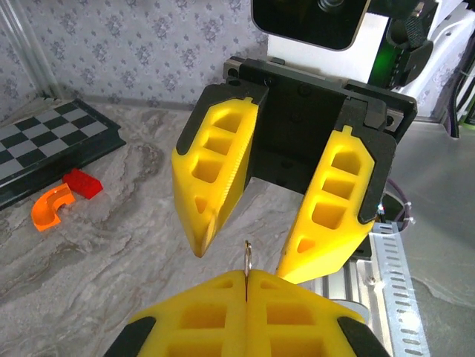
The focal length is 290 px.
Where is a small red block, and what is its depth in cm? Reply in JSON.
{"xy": [83, 184], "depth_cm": 49.1}
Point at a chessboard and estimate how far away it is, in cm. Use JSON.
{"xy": [48, 144], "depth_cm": 53.5}
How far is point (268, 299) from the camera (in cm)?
7.2
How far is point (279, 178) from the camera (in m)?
0.172
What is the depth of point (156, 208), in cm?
47.7
